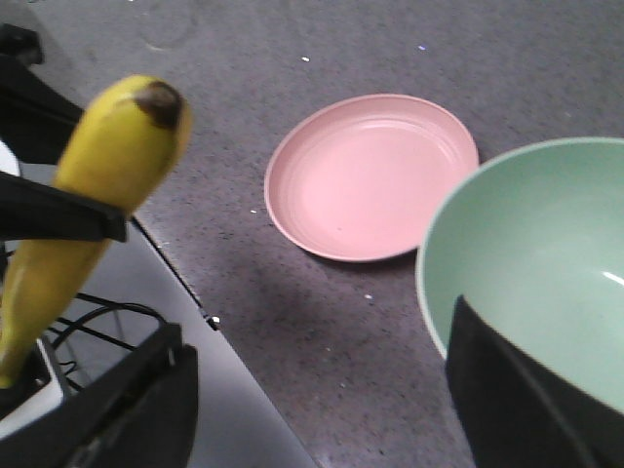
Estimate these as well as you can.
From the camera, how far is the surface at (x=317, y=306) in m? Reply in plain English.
From the look of it, the surface at (x=317, y=306) is 0.401 m from the camera.
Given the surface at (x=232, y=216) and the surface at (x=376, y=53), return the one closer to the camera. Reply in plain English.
For the surface at (x=232, y=216) versus the surface at (x=376, y=53), closer to the camera is the surface at (x=232, y=216).
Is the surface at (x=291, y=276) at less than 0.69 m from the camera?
Yes.
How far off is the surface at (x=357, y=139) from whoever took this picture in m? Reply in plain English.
The estimated depth of the surface at (x=357, y=139) from the camera is 0.500 m.
